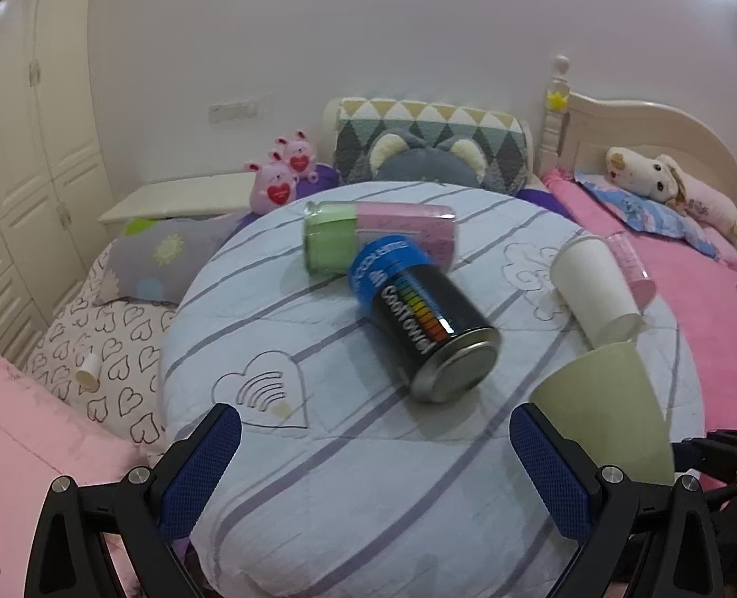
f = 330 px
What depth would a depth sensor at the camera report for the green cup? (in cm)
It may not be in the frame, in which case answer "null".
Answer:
12.0
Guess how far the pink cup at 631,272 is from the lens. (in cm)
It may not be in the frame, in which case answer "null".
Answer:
23.9
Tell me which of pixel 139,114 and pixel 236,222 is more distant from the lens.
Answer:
pixel 139,114
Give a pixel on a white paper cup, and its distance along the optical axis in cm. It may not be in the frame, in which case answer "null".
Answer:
594,290, 21.8cm
